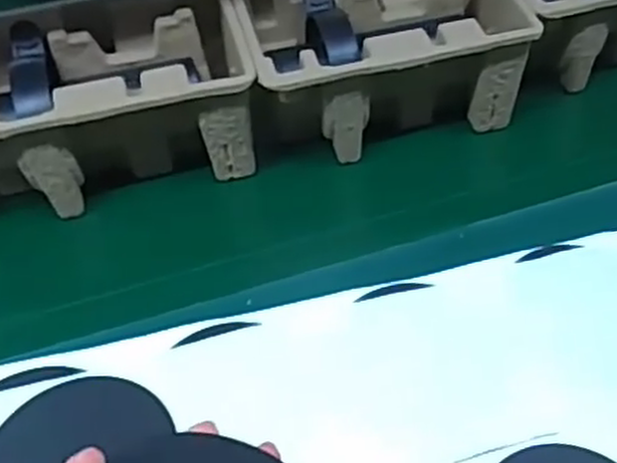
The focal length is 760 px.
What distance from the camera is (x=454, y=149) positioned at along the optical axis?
67.1 centimetres

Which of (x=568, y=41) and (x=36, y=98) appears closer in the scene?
(x=36, y=98)

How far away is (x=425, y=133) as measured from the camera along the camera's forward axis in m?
0.669

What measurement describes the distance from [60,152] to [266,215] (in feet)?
0.590

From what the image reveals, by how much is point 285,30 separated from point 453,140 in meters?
0.175

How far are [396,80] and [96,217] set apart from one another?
0.276 meters

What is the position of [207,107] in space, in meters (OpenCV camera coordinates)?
(-0.074, -0.093, 0.578)

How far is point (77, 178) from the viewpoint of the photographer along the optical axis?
605mm

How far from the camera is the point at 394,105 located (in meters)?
0.649

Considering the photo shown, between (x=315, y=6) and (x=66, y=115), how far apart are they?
224mm

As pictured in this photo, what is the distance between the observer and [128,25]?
2.110ft

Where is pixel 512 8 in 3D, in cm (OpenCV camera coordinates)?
(16.6, -18.2, 60.1)

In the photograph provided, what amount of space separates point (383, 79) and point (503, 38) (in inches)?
4.24

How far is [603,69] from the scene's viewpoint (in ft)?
2.336

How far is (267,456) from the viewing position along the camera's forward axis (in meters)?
0.272

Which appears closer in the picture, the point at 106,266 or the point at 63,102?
the point at 63,102

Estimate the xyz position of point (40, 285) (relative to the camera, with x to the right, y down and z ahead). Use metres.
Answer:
(-0.215, 0.043, 0.646)

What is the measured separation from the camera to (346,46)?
0.591 meters

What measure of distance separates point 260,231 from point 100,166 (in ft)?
0.469

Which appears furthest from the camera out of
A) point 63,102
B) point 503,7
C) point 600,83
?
point 600,83

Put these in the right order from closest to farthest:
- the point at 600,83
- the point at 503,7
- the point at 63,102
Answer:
the point at 63,102 → the point at 503,7 → the point at 600,83

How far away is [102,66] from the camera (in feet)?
2.062
